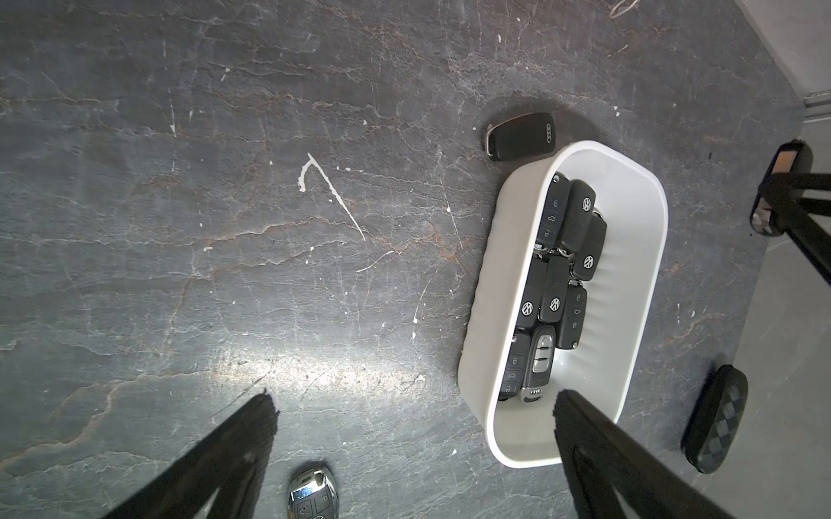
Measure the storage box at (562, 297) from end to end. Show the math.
Real size ≈ 24.1 cm
Opposite edges: (520, 467), (600, 144)
Apparent size = √((600 - 520)² + (467 - 144)²) = 333 px
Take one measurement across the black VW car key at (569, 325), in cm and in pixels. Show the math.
Real size ≈ 6.4 cm
Opposite edges: (565, 349), (577, 285)
Apparent size = √((577 - 565)² + (349 - 285)²) = 65 px
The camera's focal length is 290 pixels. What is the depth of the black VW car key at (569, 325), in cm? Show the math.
Distance = focal length × real size / apparent size = 290 × 6.4 / 65 = 28.6 cm
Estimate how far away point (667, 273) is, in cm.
39.6
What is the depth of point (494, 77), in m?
0.252
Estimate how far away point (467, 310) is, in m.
0.271
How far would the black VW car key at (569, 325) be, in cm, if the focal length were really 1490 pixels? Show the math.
Distance = focal length × real size / apparent size = 1490 × 6.4 / 65 = 146.7 cm
